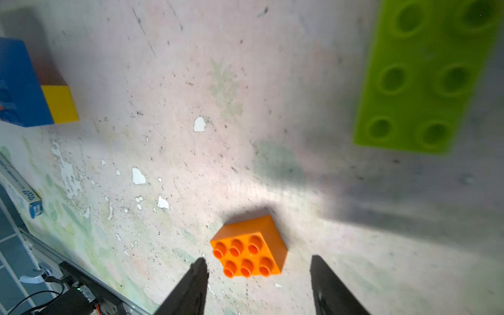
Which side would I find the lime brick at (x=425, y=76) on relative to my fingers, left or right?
Right.

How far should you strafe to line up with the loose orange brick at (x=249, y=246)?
Left by 4 millimeters.

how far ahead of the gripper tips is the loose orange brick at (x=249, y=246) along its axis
20 millimeters.

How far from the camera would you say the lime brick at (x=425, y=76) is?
60 millimeters.

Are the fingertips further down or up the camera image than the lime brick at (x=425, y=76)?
Down.

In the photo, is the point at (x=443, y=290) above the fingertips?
No.

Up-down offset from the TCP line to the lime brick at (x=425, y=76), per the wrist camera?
Up by 85 millimeters.

